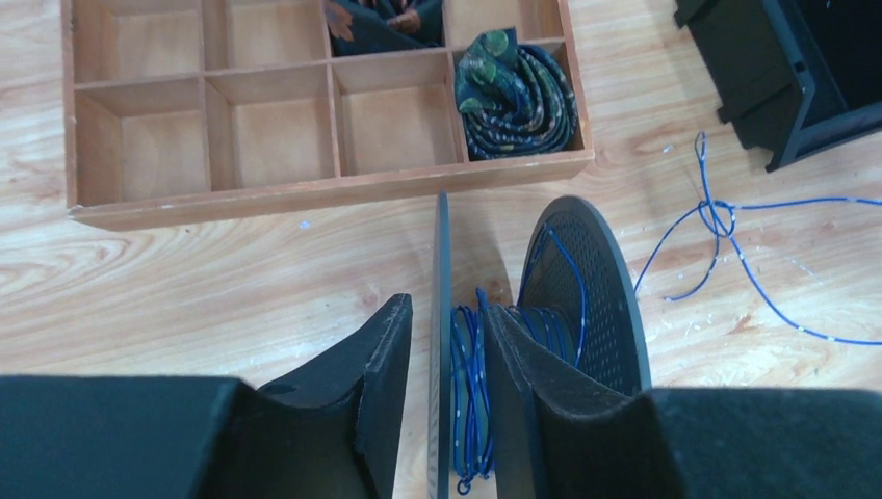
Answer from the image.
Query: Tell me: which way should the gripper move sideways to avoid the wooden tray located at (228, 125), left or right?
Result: Right.
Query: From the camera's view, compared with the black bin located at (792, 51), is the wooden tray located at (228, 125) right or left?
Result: Left.
